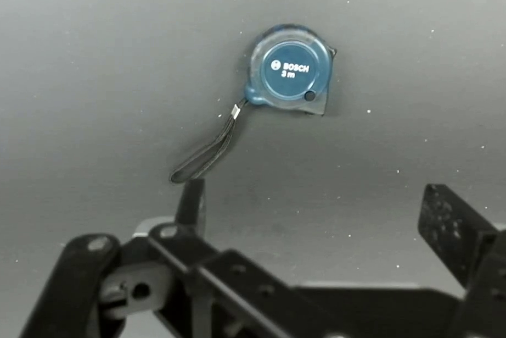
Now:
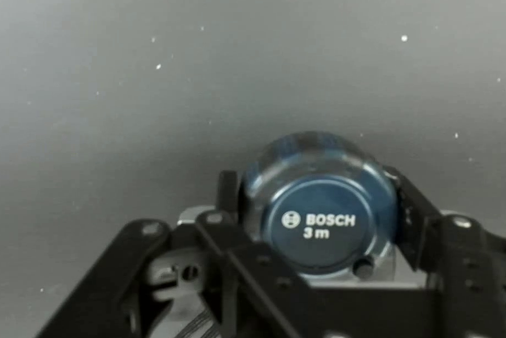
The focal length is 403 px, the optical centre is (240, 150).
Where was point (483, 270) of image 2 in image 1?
on the gripper
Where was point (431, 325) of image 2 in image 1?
on the gripper
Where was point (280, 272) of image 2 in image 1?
on the gripper
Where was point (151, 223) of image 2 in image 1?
on the gripper
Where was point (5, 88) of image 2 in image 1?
[129, 119]
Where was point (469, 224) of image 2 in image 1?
on the gripper
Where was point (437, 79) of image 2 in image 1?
[388, 135]
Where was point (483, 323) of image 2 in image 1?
on the gripper
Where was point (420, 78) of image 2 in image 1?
[377, 133]
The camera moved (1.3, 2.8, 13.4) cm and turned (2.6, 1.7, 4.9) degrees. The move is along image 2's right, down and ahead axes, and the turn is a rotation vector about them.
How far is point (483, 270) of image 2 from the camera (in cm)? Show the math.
Same point in image 1: it moves with the camera, so can't triangulate
Depth by eye ≈ 9.4 cm
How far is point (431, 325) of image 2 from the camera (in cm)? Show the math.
Same point in image 1: it moves with the camera, so can't triangulate
Depth by eye ≈ 8.5 cm
